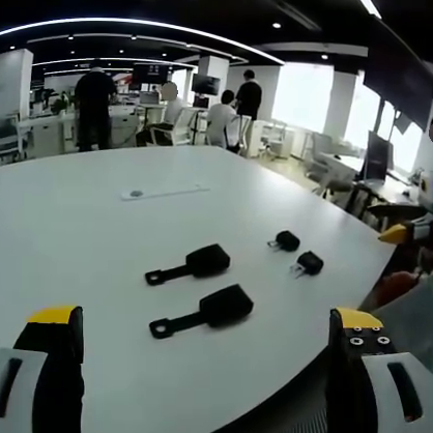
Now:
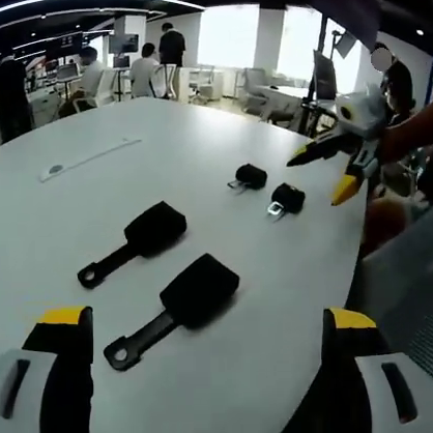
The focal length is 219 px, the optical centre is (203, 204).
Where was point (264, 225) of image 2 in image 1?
[286, 278]
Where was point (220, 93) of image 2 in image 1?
[288, 152]
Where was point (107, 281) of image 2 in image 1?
[165, 284]
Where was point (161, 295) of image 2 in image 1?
[200, 301]
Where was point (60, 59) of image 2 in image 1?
[144, 84]
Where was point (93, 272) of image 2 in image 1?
[157, 276]
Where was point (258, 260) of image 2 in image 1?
[272, 299]
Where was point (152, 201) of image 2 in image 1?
[209, 241]
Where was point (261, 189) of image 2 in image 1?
[292, 251]
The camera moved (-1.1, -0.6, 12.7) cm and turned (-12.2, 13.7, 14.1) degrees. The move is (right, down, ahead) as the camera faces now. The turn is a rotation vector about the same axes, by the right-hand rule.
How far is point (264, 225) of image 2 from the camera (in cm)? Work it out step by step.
In image 1: (286, 278)
Lens distortion: too large to triangulate
Estimated depth ≈ 32.7 cm
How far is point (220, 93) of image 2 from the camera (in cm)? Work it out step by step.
In image 1: (288, 152)
Lens distortion: too large to triangulate
Estimated depth ≈ 480.8 cm
